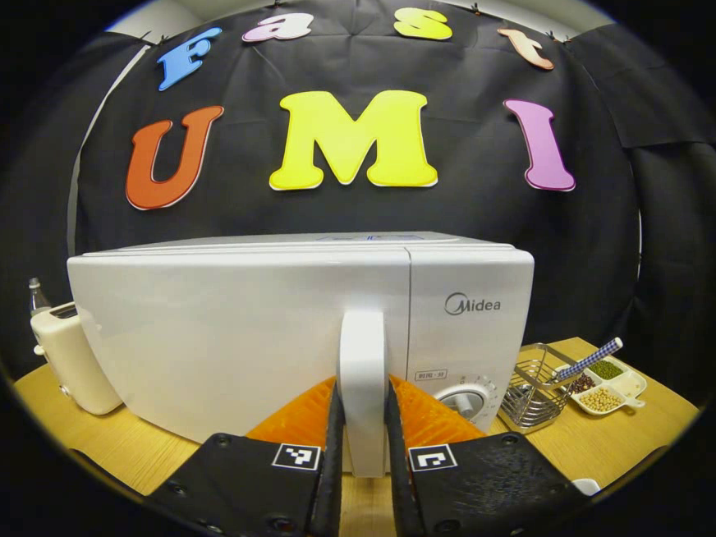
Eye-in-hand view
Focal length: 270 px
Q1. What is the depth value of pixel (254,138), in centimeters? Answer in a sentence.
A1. The estimated depth of pixel (254,138) from the camera is 47.0 centimeters.

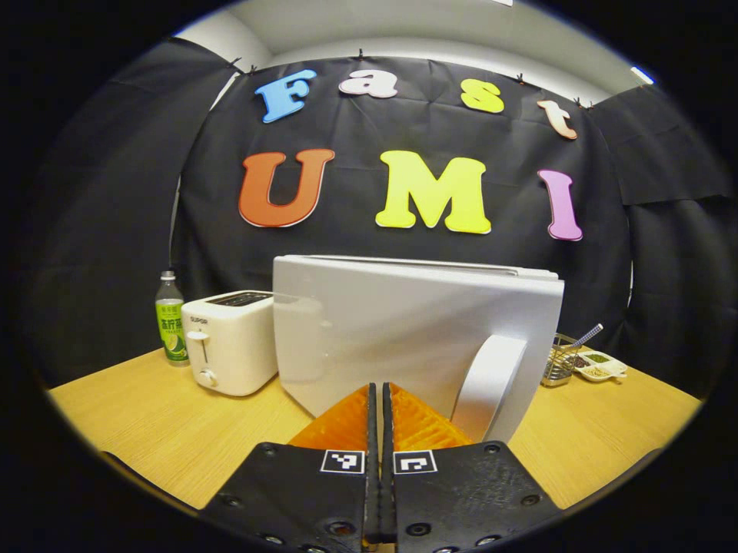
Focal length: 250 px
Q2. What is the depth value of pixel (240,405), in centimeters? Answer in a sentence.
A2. The estimated depth of pixel (240,405) from the camera is 27.6 centimeters.

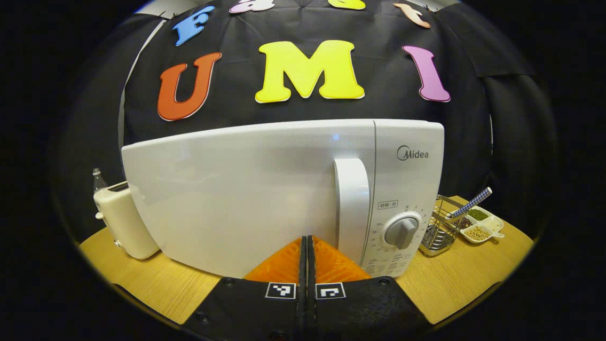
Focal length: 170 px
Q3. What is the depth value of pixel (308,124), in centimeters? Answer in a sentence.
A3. The estimated depth of pixel (308,124) from the camera is 11.9 centimeters.

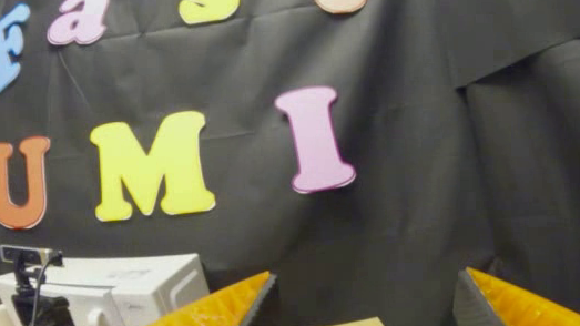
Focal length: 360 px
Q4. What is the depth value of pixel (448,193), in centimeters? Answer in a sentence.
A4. The estimated depth of pixel (448,193) from the camera is 87.8 centimeters.

